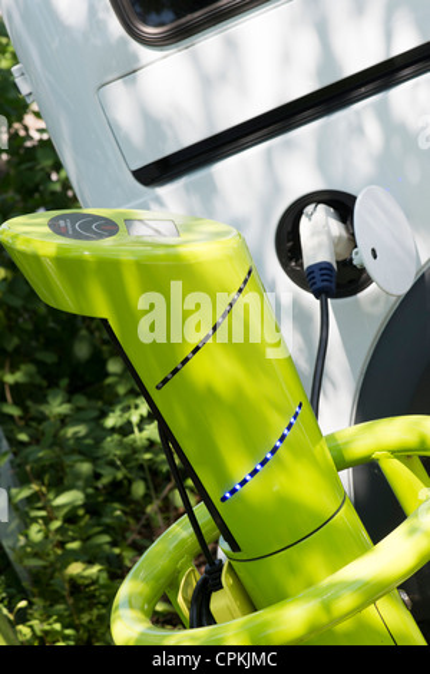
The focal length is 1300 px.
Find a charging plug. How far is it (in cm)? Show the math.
Location: (323, 247)
Endpoints: (321, 204), (324, 294)
Span in pixels = sqrt((324 - 321)^2 + (294 - 204)^2) = 90 px
Real span: about 16.2 cm
Depth = focal length * real span / span in pixels = 1300 * 16.2 / 90 = 234.0 cm
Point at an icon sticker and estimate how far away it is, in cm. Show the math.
Location: (83, 225)
Endpoints: (48, 224), (118, 228)
Span in pixels = sqrt((118 - 48)^2 + (228 - 224)^2) = 70 px
Real span: about 10.2 cm
Depth = focal length * real span / span in pixels = 1300 * 10.2 / 70 = 189.4 cm
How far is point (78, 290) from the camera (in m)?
1.79
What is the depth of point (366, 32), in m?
2.34
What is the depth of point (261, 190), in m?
2.42
